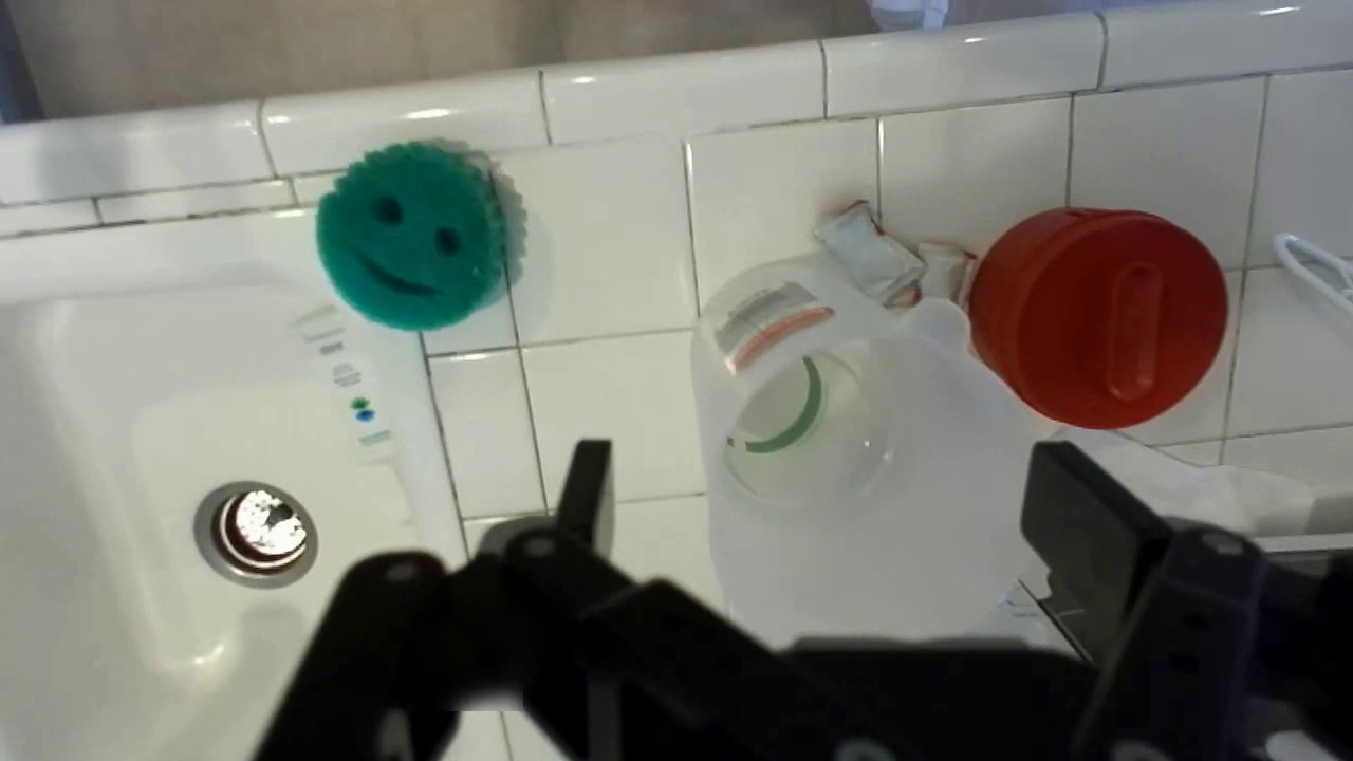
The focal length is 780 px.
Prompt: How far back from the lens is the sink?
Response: 26.7 in.

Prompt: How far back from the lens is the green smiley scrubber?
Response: 16.1 in.

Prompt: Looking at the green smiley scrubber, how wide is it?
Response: 3.8 in.

